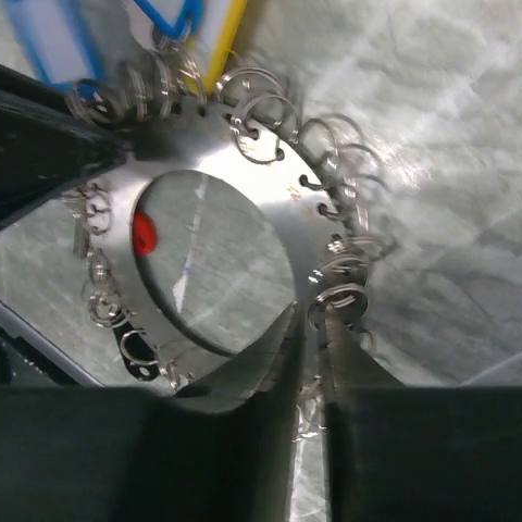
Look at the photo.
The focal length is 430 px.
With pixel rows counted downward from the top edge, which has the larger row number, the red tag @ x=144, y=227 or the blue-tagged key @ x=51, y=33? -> The red tag
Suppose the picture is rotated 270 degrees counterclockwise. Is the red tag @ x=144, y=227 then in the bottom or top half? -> Top
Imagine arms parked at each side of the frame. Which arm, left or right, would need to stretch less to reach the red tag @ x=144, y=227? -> Left
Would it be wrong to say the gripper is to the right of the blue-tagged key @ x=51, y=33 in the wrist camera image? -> No
